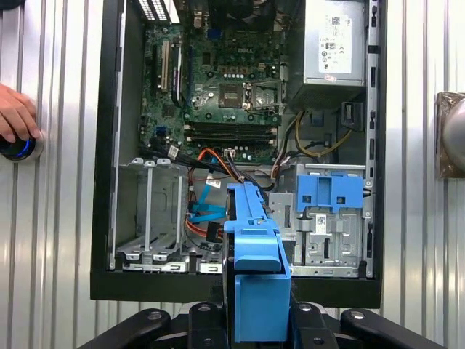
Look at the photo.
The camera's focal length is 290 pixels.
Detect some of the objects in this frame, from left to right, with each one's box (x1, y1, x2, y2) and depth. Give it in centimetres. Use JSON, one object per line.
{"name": "green motherboard", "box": [140, 25, 284, 164], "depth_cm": 51.2}
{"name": "blue plastic drive bracket", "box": [224, 182, 291, 342], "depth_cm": 10.7}
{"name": "blue plastic drive bracket", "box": [296, 172, 364, 213], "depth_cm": 35.4}

